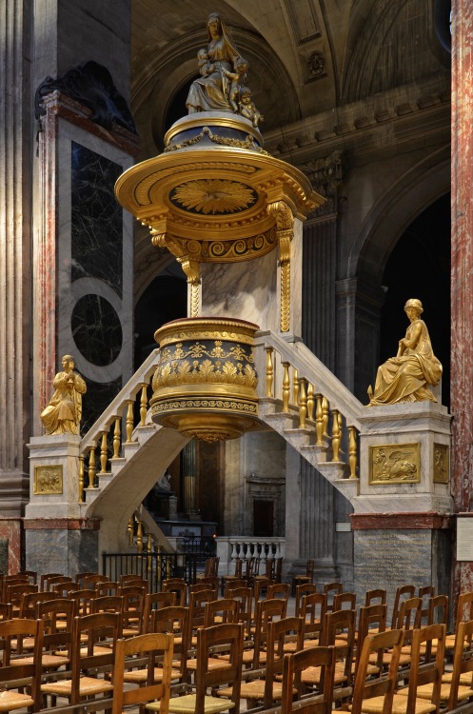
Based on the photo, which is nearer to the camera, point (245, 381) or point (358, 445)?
point (245, 381)

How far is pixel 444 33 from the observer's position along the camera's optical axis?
59.6 feet

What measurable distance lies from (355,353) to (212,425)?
7.60 metres

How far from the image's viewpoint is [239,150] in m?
11.5

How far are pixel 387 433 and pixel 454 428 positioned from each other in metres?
0.73

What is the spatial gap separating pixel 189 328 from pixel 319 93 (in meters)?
9.70

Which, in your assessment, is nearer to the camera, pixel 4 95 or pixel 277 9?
pixel 4 95

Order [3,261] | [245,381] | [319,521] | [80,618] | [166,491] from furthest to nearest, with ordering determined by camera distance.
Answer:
[166,491] → [319,521] → [3,261] → [245,381] → [80,618]

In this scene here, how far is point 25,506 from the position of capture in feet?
45.0

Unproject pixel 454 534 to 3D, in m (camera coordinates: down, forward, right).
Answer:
(1.73, 9.63, 2.13)

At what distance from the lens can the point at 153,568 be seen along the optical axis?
1470cm

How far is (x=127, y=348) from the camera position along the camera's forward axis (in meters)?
15.1

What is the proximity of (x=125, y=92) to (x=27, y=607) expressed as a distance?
32.9 feet

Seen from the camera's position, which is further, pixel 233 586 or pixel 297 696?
pixel 233 586

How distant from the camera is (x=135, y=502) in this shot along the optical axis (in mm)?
13484

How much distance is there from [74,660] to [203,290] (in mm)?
8832

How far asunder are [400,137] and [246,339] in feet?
28.0

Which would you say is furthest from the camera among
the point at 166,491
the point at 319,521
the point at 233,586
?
the point at 166,491

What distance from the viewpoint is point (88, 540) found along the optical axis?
1291 cm

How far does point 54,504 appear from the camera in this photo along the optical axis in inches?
516

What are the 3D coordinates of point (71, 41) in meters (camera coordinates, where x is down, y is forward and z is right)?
(-4.74, 14.82, -2.48)

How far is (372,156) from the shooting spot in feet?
61.8

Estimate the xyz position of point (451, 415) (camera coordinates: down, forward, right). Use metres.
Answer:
(0.59, 9.95, 2.17)
